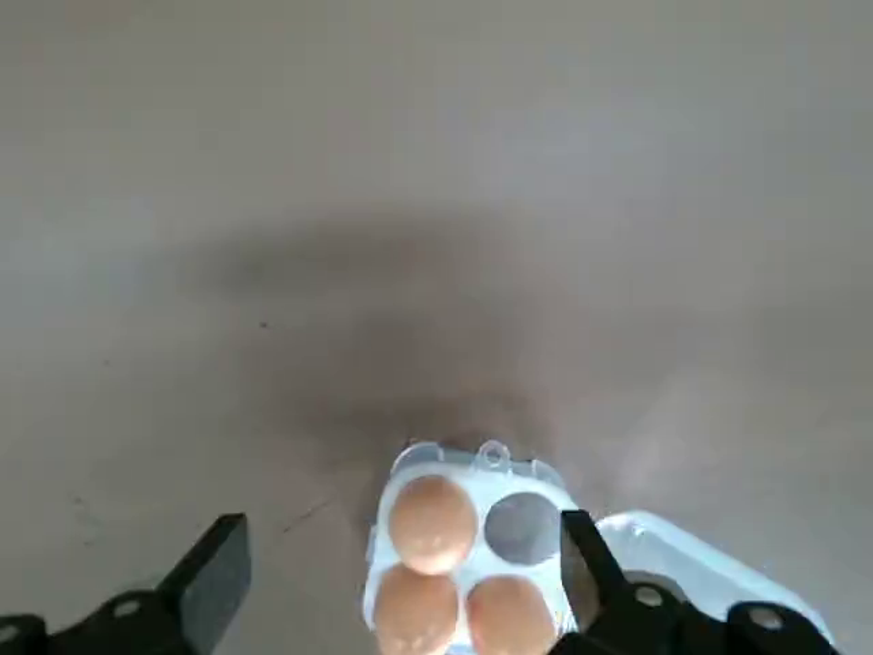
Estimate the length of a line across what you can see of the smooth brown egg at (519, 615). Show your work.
Physical size ~ 3.9 cm
Edges: (468, 615), (549, 615)
Size in the image = 549 - 468 = 81 px
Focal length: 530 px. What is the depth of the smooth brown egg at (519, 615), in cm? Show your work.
Depth = focal length * physical size / size in the image = 530 * 3.9 / 81 = 25.5 cm
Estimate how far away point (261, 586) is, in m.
0.305
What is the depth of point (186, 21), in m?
0.250
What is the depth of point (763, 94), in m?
0.246
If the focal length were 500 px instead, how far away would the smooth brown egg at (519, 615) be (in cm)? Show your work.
Depth = focal length * physical size / size in the image = 500 * 3.9 / 81 = 24.1 cm
